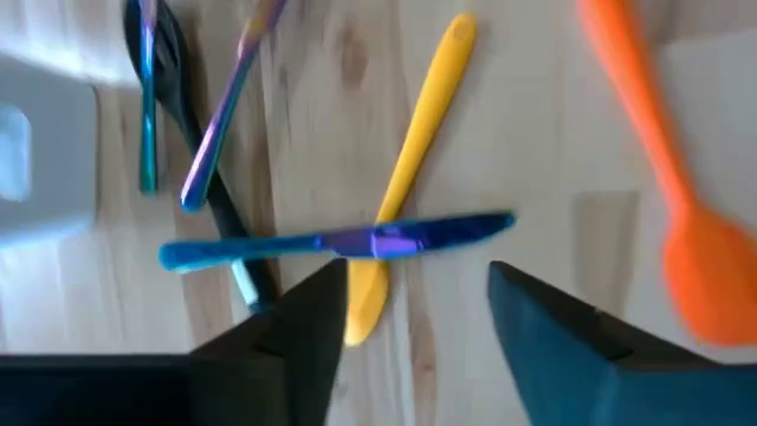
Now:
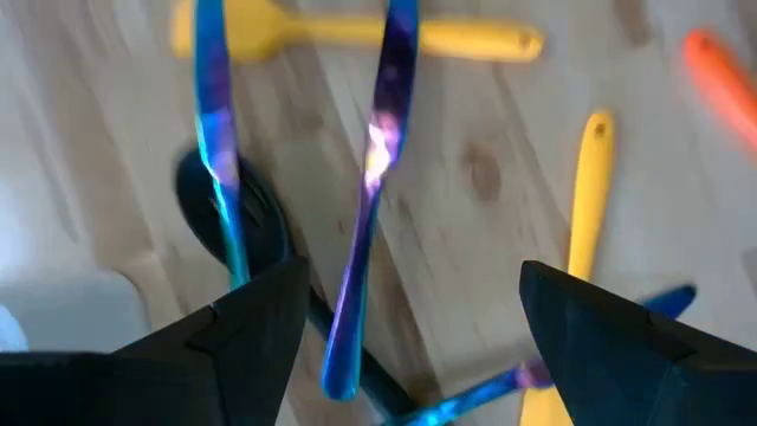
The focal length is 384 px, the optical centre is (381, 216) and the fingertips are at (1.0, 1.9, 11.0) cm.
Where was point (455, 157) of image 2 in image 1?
[333, 37]
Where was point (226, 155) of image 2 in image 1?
[150, 1]
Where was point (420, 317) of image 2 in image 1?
[274, 172]
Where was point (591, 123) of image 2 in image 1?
[453, 23]
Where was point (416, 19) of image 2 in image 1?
out of view
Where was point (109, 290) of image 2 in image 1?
[79, 93]
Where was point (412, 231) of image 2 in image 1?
[284, 98]
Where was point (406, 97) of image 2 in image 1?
out of view
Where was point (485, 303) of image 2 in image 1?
[326, 177]
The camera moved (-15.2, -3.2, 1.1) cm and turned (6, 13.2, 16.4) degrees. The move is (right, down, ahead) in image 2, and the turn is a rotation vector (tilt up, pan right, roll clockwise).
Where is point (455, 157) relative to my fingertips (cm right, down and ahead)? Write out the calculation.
Match in image 1: (333, 37)
Lens distortion: small
Corrected for the turn = (333, 37) rotated by (-6, -13.2, -16.4) degrees = (198, 107)
Shift in x = 198 - 455 = -257 px
Pixels from centre = 198 - 381 = -183 px
Depth = (focal length * move right - pixels from centre * move ahead) / shift = (384 * (-15.2) - (-183) * 1.1) / (-257) = (-5836.8 - (-201.3)) / (-257) = -5635.5 / (-257) = 21.9 cm
Right of the camera = (x - centre x) * depth / focal length = (455 - 381) * 21.9 / 384 = 4.2 cm
Down from the camera = (y - centre y) * depth / focal length = (157 - 216) * 21.9 / 384 = -3.4 cm
Offset = (right, down, depth) - fingertips = (4.2, -3.4, 21.9) - (1.0, 1.9, 11.0) = (3.2, -5.3, 10.9) cm
Between the fingers? no
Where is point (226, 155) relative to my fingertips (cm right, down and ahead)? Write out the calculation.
Match in image 1: (150, 1)
Lens distortion: small
Corrected for the turn = (150, 1) rotated by (-6, -13.2, -16.4) degrees = (-35, 110)
Shift in x = -35 - 226 = -261 px
Pixels from centre = -35 - 381 = -416 px
Depth = (focal length * move right - pixels from centre * move ahead) / shift = (384 * (-15.2) - (-416) * 1.1) / (-261) = (-5836.8 - (-457.6)) / (-261) = -5379.2 / (-261) = 20.6 cm
Right of the camera = (x - centre x) * depth / focal length = (226 - 381) * 20.6 / 384 = -8.3 cm
Down from the camera = (y - centre y) * depth / focal length = (155 - 216) * 20.6 / 384 = -3.3 cm
Offset = (right, down, depth) - fingertips = (-8.3, -3.3, 20.6) - (1.0, 1.9, 11.0) = (-9.3, -5.2, 9.6) cm
Between the fingers? no
